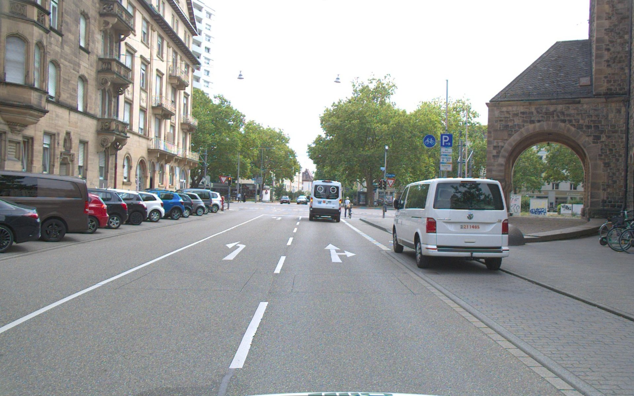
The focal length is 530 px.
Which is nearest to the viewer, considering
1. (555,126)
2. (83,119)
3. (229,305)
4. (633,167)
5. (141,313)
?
(141,313)

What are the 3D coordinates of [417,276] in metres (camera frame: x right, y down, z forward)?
(1.94, 1.57, 10.80)

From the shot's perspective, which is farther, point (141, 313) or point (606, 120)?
point (606, 120)

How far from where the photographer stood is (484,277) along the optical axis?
10685 millimetres

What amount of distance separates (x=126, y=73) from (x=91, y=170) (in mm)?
7248

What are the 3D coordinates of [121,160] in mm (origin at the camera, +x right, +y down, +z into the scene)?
(-14427, -2324, 38207)

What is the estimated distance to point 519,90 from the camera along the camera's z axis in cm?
3061

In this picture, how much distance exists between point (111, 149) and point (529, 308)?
33855 mm

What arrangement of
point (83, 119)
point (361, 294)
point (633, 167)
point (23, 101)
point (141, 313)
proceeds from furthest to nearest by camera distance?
point (83, 119) → point (633, 167) → point (23, 101) → point (361, 294) → point (141, 313)

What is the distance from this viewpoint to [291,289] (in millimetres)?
8954

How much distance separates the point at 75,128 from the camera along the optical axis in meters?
30.7

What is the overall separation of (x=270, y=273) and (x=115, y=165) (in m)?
29.9

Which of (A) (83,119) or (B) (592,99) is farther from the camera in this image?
(A) (83,119)

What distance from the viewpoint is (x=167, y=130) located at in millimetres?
50776

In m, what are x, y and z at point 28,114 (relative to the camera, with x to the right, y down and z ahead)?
(-13.20, -3.46, 23.95)

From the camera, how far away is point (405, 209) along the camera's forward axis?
46.6 feet

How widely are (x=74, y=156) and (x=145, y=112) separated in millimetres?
14081

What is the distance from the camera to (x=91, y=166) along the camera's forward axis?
33.1 m

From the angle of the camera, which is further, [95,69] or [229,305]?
[95,69]

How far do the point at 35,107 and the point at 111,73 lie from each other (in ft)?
34.1

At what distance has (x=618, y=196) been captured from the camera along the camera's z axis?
28.0m

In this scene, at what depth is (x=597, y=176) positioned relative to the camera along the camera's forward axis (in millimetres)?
28442

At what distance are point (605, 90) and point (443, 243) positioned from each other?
22.0 metres
